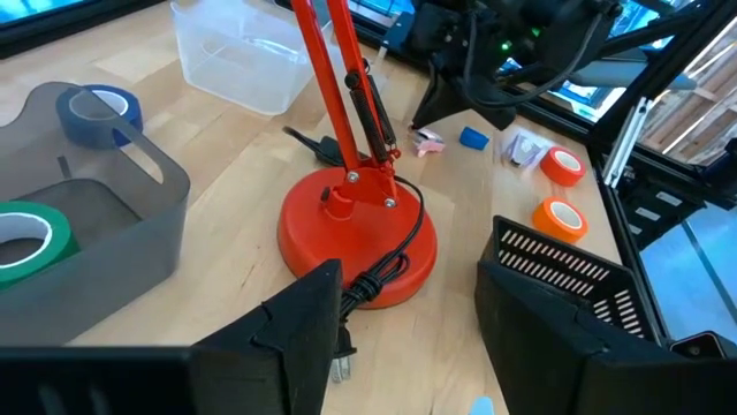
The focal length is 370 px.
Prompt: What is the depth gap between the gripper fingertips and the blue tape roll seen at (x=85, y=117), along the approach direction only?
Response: About 16.6 cm

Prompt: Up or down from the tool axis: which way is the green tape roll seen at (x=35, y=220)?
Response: Down

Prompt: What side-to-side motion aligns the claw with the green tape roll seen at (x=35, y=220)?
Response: 22.7 cm left

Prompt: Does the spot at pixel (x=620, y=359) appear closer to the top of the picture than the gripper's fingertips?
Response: No

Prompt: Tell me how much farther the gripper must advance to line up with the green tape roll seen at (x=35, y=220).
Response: About 12.4 cm

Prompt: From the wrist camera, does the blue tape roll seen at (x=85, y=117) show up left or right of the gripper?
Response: Left

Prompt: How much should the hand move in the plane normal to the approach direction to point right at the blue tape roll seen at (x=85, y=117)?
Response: 20.9 cm left; 2.9 cm up

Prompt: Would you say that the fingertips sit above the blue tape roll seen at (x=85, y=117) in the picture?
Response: No

